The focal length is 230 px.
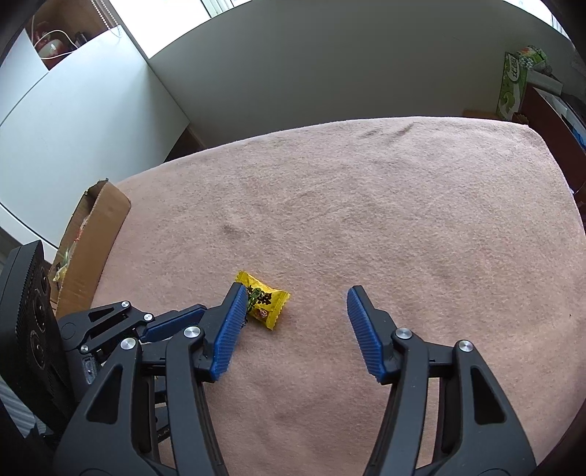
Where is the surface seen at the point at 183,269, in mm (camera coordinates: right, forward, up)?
(-107, 196, -37)

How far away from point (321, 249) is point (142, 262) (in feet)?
0.69

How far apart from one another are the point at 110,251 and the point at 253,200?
10.31 inches

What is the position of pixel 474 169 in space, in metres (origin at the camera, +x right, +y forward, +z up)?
(0.159, 0.146, 0.054)

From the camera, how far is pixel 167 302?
18.4 cm

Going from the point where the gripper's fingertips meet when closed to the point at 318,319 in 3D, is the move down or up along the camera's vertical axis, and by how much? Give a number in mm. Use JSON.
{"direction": "down", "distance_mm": 21}

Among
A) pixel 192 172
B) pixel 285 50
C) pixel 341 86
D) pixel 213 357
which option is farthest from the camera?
pixel 341 86

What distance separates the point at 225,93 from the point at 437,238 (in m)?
0.74

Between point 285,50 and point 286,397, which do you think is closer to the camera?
point 286,397

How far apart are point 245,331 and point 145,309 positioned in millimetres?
128

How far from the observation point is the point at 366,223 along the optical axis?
6.27 inches

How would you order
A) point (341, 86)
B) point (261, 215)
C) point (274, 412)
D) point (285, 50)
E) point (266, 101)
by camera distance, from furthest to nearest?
point (266, 101) > point (341, 86) > point (285, 50) > point (261, 215) > point (274, 412)

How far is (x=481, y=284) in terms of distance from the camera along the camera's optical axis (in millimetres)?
107

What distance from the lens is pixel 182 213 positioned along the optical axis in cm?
23.7

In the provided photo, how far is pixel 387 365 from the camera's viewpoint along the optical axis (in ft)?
0.20

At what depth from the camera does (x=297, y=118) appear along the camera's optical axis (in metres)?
0.68

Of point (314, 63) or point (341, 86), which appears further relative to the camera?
point (341, 86)

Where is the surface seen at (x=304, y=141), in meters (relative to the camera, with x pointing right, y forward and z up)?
(0.011, 0.226, 0.095)

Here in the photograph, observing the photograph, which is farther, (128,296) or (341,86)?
(341,86)

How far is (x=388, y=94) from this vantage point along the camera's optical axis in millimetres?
545

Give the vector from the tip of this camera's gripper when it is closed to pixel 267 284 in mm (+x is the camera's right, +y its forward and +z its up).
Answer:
(-21, 32, -2)

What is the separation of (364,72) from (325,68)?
11.4cm

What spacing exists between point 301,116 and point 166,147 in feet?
1.54

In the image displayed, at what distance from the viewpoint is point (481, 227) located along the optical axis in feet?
0.41

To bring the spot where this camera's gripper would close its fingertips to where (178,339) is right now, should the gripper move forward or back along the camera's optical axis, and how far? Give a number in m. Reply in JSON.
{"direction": "back", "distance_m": 0.062}

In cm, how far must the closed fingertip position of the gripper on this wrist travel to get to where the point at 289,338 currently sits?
3.5

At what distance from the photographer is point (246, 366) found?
13.3cm
